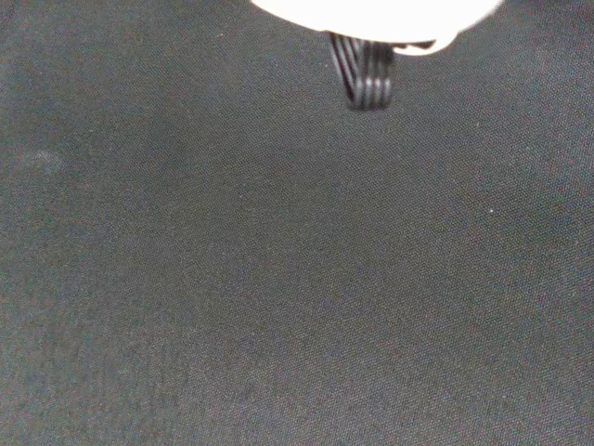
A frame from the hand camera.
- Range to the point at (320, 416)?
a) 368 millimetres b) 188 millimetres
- b)
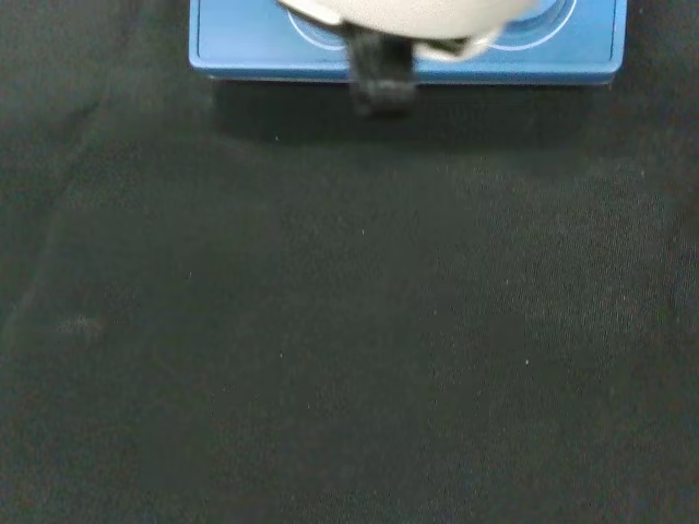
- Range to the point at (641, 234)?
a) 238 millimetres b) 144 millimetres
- a)
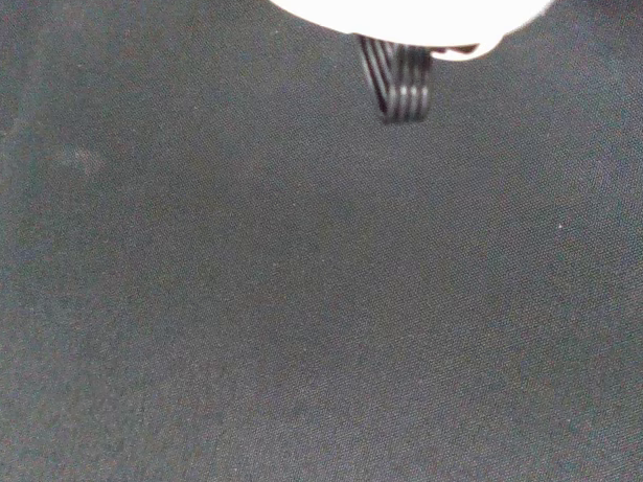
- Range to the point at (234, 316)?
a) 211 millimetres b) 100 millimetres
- a)
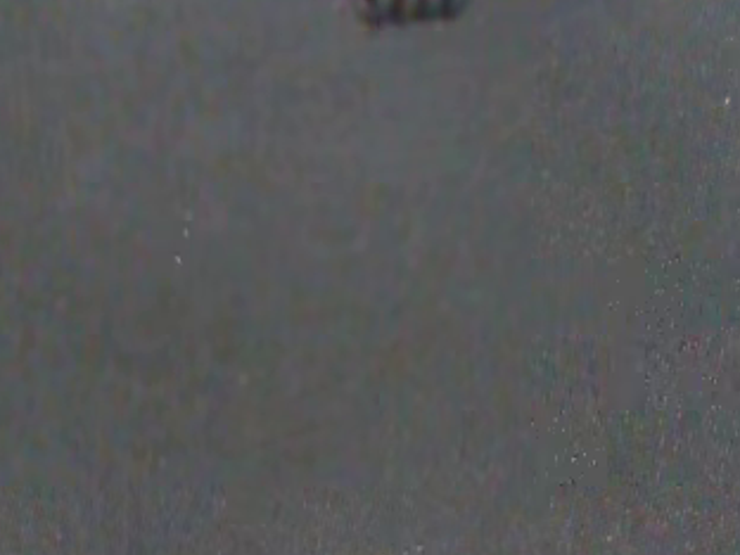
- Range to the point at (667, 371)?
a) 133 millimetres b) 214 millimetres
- b)
